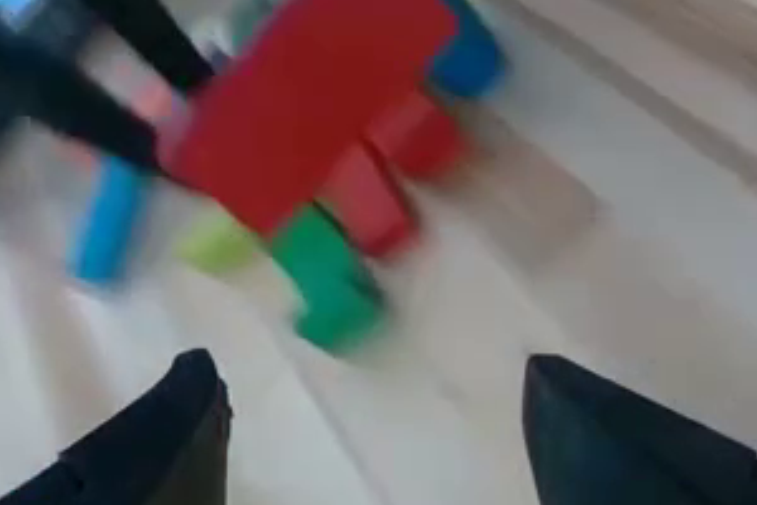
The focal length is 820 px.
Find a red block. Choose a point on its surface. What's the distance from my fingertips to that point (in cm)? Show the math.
Where the fingertips would meet: at (376, 398), depth ≈ 11.0 cm
Red block: at (346, 46), depth ≈ 16.6 cm
Forward = object depth - fingertip depth = 16.6 - 11.0 = 5.6 cm
Right of the fingertips ≈ -0.1 cm
Down from the fingertips ≈ -6.1 cm
Total distance = sqrt(forward^2 + right^2 + down^2) = sqrt(5.6^2 + (-0.1)^2 + (-6.1)^2) = 8.3 cm
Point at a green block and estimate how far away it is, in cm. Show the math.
Pixel: (218, 246)
Edge pixels: (194, 222), (238, 266)
Span in the image = sqrt((238 - 194)^2 + (266 - 222)^2) = 62 px
True span ≈ 3.0 cm
Distance from the camera = focal length * true span / span in the image = 820 * 3.0 / 62 = 39.7 cm
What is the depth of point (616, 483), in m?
0.081
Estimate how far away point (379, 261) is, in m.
0.343
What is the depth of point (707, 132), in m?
0.283
